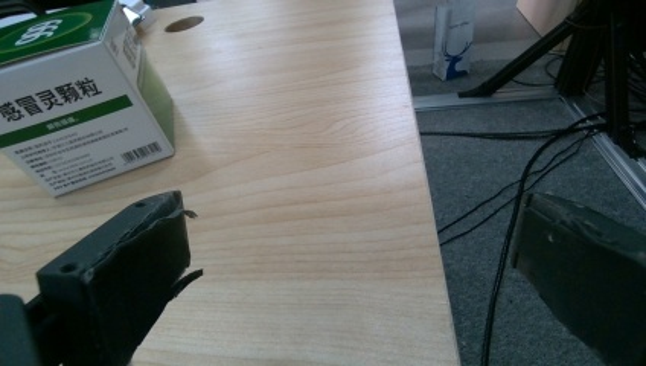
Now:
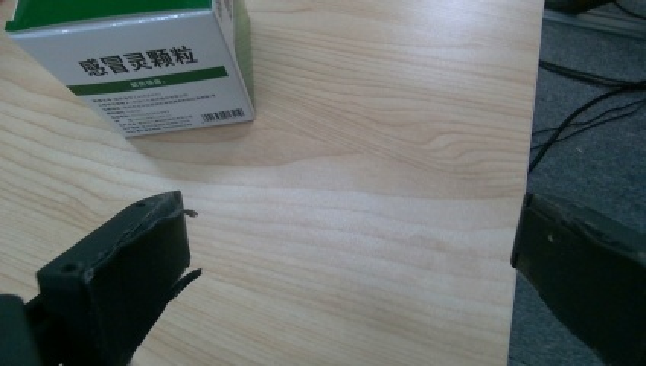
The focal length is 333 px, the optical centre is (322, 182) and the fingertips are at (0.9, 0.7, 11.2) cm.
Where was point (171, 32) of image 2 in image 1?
[71, 66]
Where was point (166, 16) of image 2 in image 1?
[64, 51]
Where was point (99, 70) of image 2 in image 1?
[16, 114]
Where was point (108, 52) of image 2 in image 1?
[22, 93]
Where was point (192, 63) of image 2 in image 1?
[98, 95]
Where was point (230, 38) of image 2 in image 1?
[130, 74]
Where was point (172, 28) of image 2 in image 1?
[71, 61]
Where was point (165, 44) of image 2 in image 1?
[70, 78]
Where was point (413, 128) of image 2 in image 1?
[312, 124]
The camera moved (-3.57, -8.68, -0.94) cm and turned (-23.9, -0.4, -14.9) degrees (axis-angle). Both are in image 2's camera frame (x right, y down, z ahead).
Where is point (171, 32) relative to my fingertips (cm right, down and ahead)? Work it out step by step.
Same point in image 1: (71, 66)
Lens distortion: small
Without the rotation = (71, 66) rotated by (23.9, 0.4, 14.9) degrees = (60, -221)
Shift in y = -221 - 32 = -253 px
Pixels from centre = -221 - 182 = -403 px
Depth = (focal length * move down - pixels from centre * move ahead) / shift = (333 * (-8.68) - (-403) * (-0.94)) / (-253) = (-2890.44 - 378.82) / (-253) = -3269.26 / (-253) = 12.9 cm
Right of the camera = (x - centre x) * depth / focal length = (171 - 322) * 12.9 / 333 = -5.8 cm
Down from the camera = (y - centre y) * depth / focal length = (32 - 182) * 12.9 / 333 = -5.8 cm
Offset = (right, down, depth) - fingertips = (-5.8, -5.8, 12.9) - (0.9, 0.7, 11.2) = (-6.7, -6.5, 1.7) cm
Would the fingertips close on that exact spot? no
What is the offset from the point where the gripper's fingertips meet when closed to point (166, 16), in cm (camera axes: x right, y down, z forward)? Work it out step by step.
Same point in image 1: (64, 51)
Lens distortion: small
Without the rotation = (64, 51) rotated by (23.9, 0.4, 14.9) degrees = (49, -253)
Shift in y = -253 - 16 = -269 px
Pixels from centre = -253 - 182 = -435 px
Depth = (focal length * move down - pixels from centre * move ahead) / shift = (333 * (-8.68) - (-435) * (-0.94)) / (-269) = (-2890.44 - 408.9) / (-269) = -3299.34 / (-269) = 12.3 cm
Right of the camera = (x - centre x) * depth / focal length = (166 - 322) * 12.3 / 333 = -5.8 cm
Down from the camera = (y - centre y) * depth / focal length = (16 - 182) * 12.3 / 333 = -6.1 cm
Offset = (right, down, depth) - fingertips = (-5.8, -6.1, 12.3) - (0.9, 0.7, 11.2) = (-6.7, -6.8, 1.1) cm
Would the fingertips close on that exact spot? no
